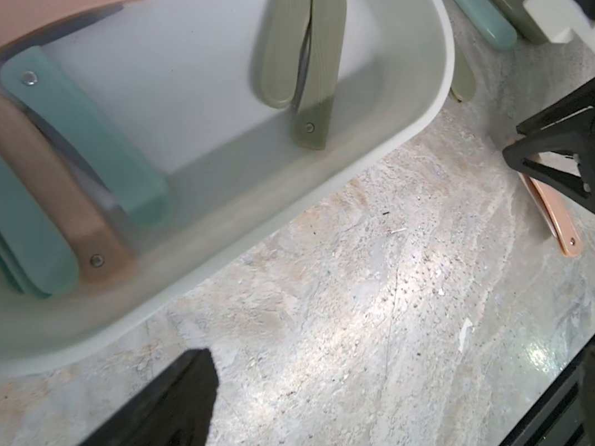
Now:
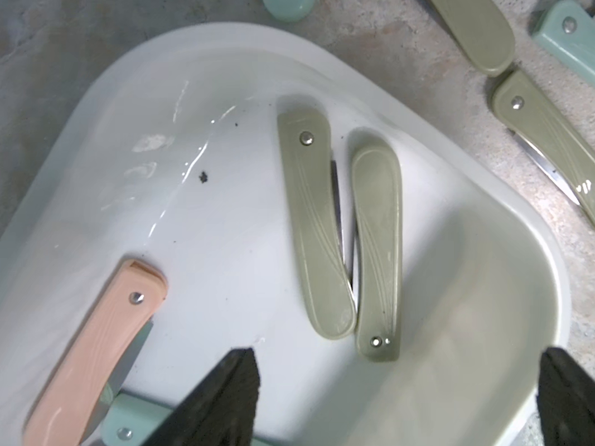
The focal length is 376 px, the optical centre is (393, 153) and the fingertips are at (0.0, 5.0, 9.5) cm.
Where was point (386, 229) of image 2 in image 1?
[333, 46]
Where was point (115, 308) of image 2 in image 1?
out of view
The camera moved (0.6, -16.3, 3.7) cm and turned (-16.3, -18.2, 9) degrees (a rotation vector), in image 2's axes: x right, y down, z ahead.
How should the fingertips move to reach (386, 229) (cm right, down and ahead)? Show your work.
Same point in image 1: (333, 46)
Lens distortion: small
Corrected for the turn = (333, 46) rotated by (16.3, 18.2, -9) degrees = (426, -80)
Parallax in y = -80 - 229 = -309 px
Pixels from centre = -80 - 153 = -233 px
Depth = (focal length * move down - pixels from centre * move ahead) / parallax = (376 * (-16.3) - (-233) * 3.7) / (-309) = (-6128.8 - (-862.1)) / (-309) = -5266.7 / (-309) = 17.0 cm
Right of the camera ≈ -0.3 cm
Down from the camera ≈ 3.3 cm
From the fingertips = (right, down, depth) - fingertips = (-0.3, 3.3, 17.0) - (0.0, 5.0, 9.5) = (-0.3, -1.7, 7.5) cm
Is that point where the fingertips would close? no
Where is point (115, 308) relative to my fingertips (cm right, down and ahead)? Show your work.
Same point in image 1: out of view, so can't triangulate
Estimated depth ≈ 16.1 cm
Right of the camera ≈ -11.9 cm
Down from the camera ≈ 6.2 cm
From the fingertips = (right, down, depth) - fingertips = (-11.9, 6.2, 16.1) - (0.0, 5.0, 9.5) = (-11.9, 1.2, 6.6) cm
Is that point where the fingertips would close? no
